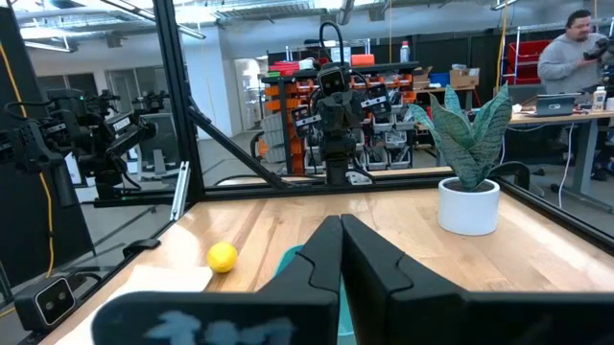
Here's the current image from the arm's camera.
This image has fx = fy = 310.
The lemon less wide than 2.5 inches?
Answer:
Yes
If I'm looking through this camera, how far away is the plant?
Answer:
18.6 inches
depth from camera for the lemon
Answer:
17.9 inches
